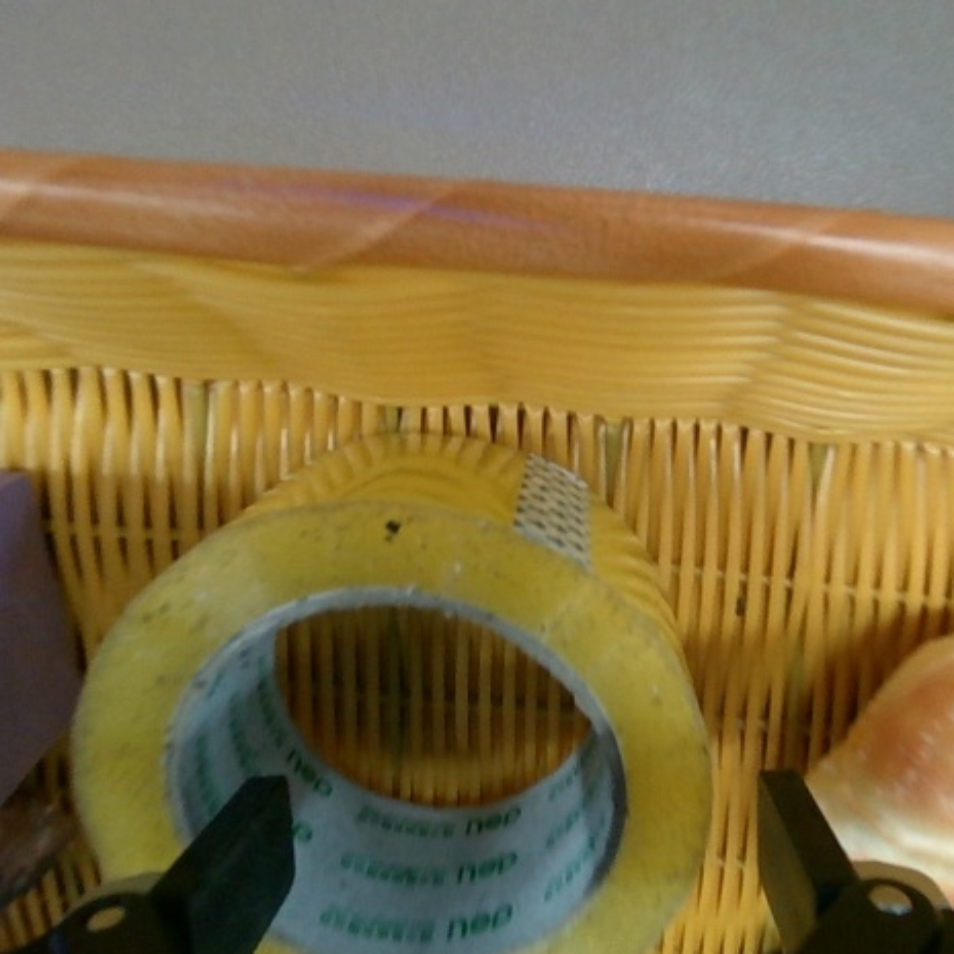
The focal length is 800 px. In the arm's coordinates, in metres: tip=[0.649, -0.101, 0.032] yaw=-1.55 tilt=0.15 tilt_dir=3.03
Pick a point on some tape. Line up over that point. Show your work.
Tape: at (548, 883)
Where the gripper would land: (534, 718)
Gap right in the picture ~ 0.005 m
Gap up in the picture ~ -0.018 m
Picture right, in the arm's axes = (cos(yaw), sin(yaw)) = (cos(-1.55), sin(-1.55)) = (0.021, -1.000)
Picture up, in the arm's axes = (-sin(yaw), cos(yaw)) = (1.000, 0.021)
Move = gap right * picture right + gap up * picture up = 0.005 * (0.021, -1.000) + (-0.018) * (1.000, 0.021) = (-0.018, -0.005) m
Goal = tip + move = (0.649, -0.101) + (-0.018, -0.005) = (0.631, -0.106) m
Distance to move = sqrt((-0.018)**2 + (-0.005)**2) = 0.019 m
Already lined up (within 0.02 m)? 0.019 < 0.02, so yes
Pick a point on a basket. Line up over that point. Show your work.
Basket: at (877, 435)
Where the gripper would land: (534, 718)
Gap right in the picture ~ 0.072 m
Gap up in the picture ~ 0.069 m
Picture right, in the arm's axes = (cos(yaw), sin(yaw)) = (cos(-1.55), sin(-1.55)) = (0.021, -1.000)
Picture up, in the arm's axes = (-sin(yaw), cos(yaw)) = (1.000, 0.021)
Move = gap right * picture right + gap up * picture up = 0.072 * (0.021, -1.000) + 0.069 * (1.000, 0.021) = (0.071, -0.071) m
Goal = tip + move = (0.649, -0.101) + (0.071, -0.071) = (0.720, -0.172) m
Distance to move = sqrt(0.071**2 + (-0.071)**2) = 0.100 m
Already lined up (within 0.02 m)? 0.100 >= 0.02, so no
